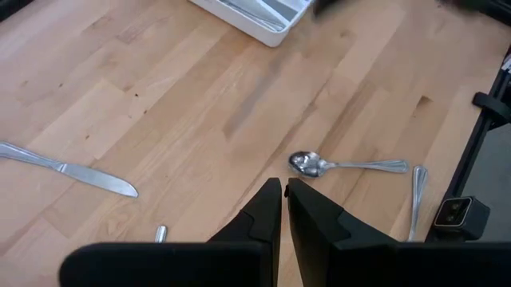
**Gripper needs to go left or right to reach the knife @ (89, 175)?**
left

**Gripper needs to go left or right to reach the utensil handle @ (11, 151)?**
left

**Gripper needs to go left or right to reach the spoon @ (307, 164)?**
right

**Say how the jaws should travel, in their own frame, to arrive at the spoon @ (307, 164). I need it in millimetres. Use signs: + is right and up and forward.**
(57, -89, 226)

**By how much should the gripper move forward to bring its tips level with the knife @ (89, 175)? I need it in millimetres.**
211

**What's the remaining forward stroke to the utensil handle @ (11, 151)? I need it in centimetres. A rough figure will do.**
23

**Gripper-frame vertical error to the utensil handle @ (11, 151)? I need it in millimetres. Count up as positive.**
-71

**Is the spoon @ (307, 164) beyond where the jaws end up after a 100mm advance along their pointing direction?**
yep

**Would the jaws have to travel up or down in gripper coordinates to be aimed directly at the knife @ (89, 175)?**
down

